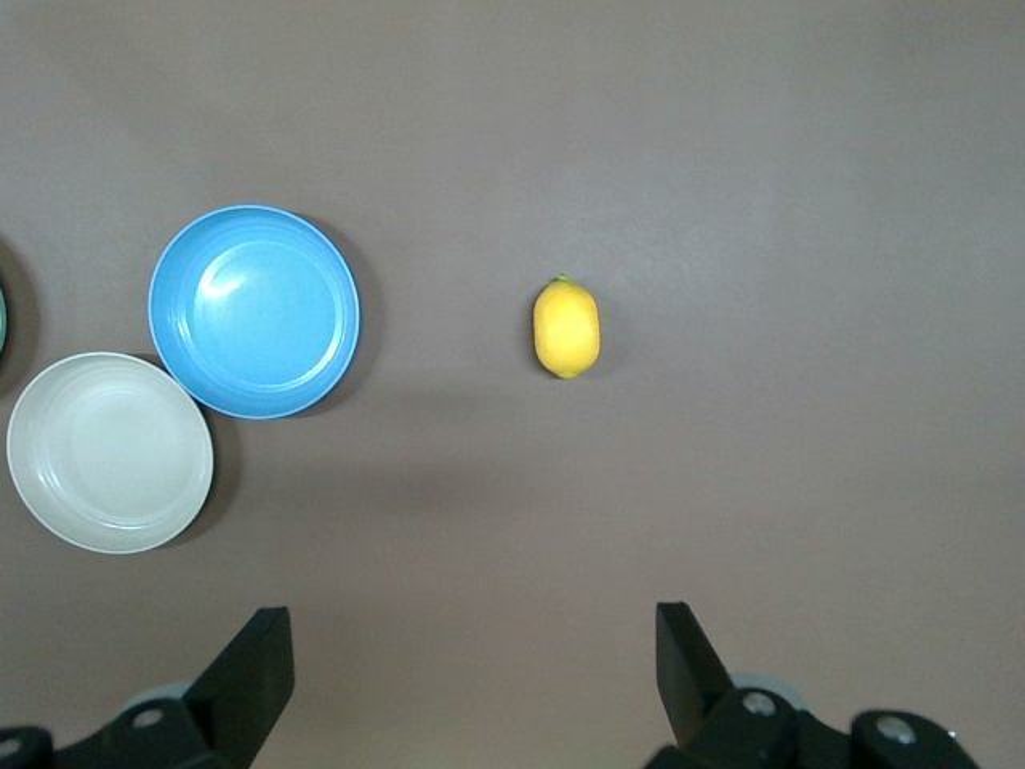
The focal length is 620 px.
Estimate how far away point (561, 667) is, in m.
0.624
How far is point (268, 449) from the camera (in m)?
0.607
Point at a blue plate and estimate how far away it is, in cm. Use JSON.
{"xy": [253, 300], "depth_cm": 58.2}
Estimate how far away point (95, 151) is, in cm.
58.0
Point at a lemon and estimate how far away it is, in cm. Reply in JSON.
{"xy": [567, 332], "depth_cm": 53.3}
